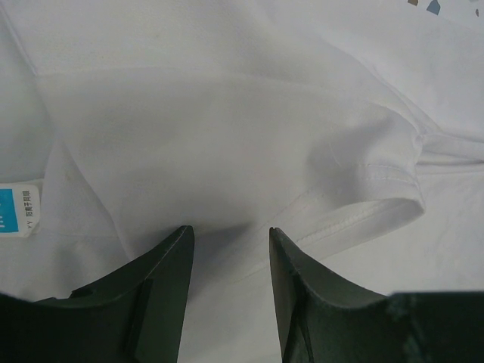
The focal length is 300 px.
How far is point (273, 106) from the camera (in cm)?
15.6
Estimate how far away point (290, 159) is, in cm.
16.7
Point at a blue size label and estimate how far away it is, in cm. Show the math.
Position in the image: (9, 223)
Edges: (9, 189), (9, 232)
Span in the image = 232 - 189 = 43 px
Real span: about 1.9 cm
Depth = focal length * real span / span in the image = 300 * 1.9 / 43 = 13.3 cm
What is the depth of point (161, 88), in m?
0.136
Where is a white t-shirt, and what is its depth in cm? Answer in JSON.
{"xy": [234, 120], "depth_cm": 15.0}
